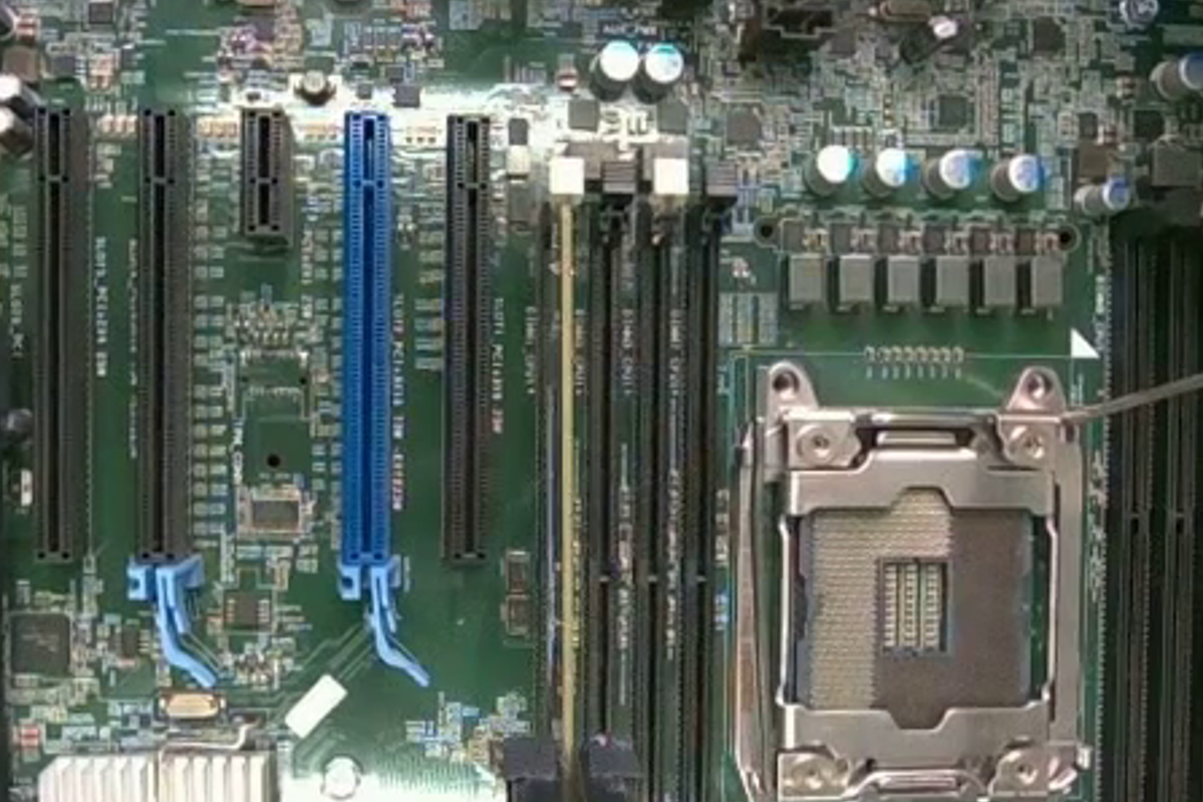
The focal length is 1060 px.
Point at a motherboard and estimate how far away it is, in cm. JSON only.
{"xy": [590, 184], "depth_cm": 21.6}
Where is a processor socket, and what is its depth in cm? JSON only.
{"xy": [908, 674], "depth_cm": 22.4}
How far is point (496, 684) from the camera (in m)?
0.221
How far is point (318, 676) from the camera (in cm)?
21.9
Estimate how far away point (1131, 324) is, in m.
0.223
